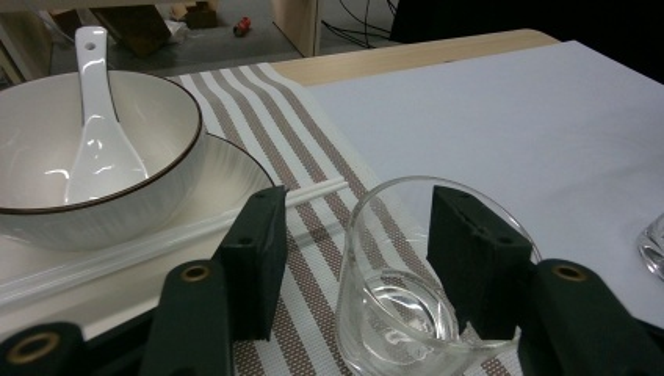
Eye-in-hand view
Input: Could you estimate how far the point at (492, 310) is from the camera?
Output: 7.6 cm
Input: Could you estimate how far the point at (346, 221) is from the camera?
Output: 23.5 cm
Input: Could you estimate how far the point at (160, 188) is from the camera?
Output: 15.6 cm
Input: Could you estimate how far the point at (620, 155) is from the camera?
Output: 32.1 cm
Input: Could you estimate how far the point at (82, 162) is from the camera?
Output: 19.1 cm
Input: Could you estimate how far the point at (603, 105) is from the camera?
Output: 38.6 cm
